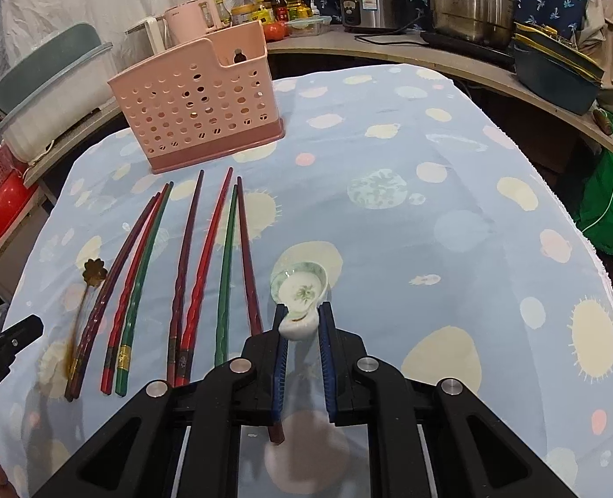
[INFO] the pink holder at [196, 103] minus the white spoon at [300, 291] depth (cm): 11.1
[INFO] the spot at [168, 401] depth (from camera) (cm): 5.8
[INFO] measured depth of the spot at [223, 308] (cm): 17.8
[INFO] depth of the spot at [417, 346] (cm): 14.0
[INFO] dist the white spoon at [300, 291] to the pink holder at [196, 103] (cm): 24.2
